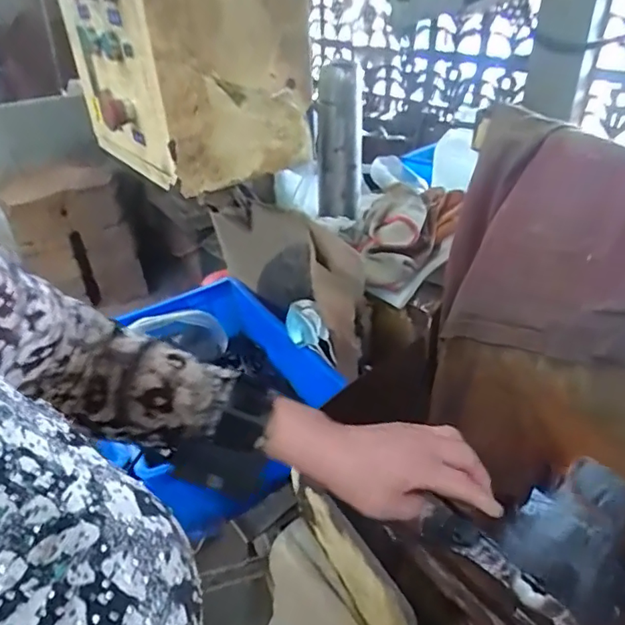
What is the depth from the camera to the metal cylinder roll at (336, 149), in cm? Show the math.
Opposite edges: (339, 60), (339, 217)
Actual size across the view ≈ 22.9 cm
Size in the image = 217 − 60 = 157 px
Focal length ≈ 520 px
Distance = focal length × actual size / size in the image = 520 × 22.9 / 157 = 75.8 cm
